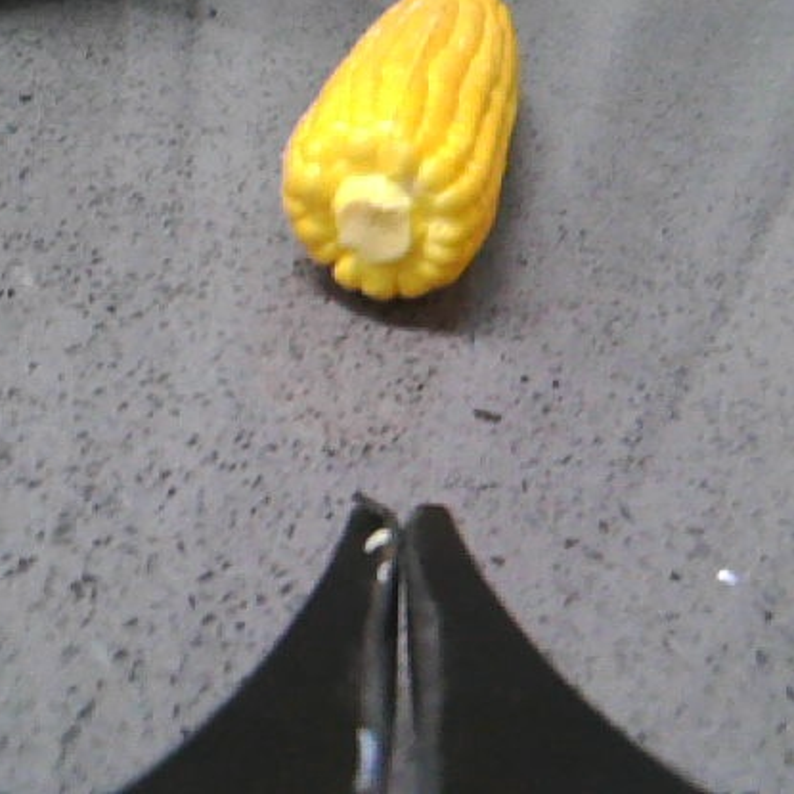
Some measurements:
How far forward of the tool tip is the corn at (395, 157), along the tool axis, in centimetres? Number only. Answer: 9.9
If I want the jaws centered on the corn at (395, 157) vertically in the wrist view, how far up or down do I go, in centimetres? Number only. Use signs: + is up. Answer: +3.2
